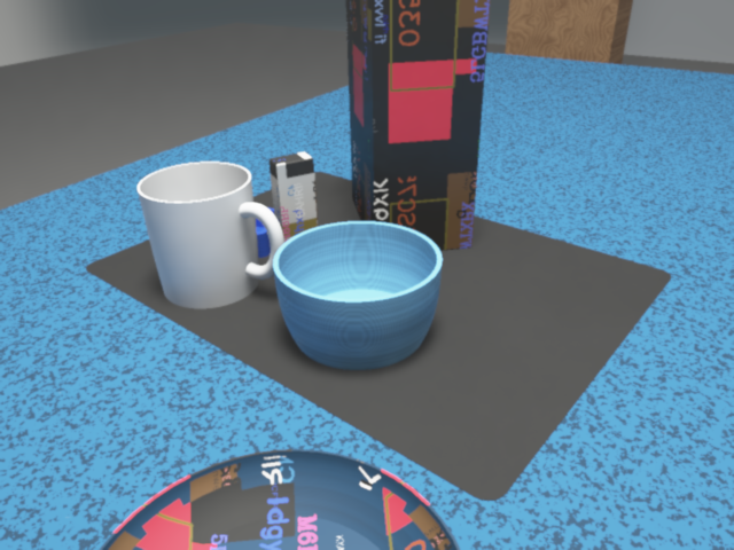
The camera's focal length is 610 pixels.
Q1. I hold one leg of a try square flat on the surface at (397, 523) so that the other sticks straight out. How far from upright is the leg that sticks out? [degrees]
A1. 43°

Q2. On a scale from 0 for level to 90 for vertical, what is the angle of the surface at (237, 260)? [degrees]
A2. 88°

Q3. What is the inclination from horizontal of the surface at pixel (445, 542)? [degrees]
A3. 62°

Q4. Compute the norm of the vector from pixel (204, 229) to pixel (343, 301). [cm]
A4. 13 cm

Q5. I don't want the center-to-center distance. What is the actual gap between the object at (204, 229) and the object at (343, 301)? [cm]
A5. 1 cm

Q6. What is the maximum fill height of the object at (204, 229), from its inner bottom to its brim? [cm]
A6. 8 cm

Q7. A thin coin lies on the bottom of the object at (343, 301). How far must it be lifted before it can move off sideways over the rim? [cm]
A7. 5 cm

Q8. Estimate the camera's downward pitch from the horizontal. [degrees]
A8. 30°

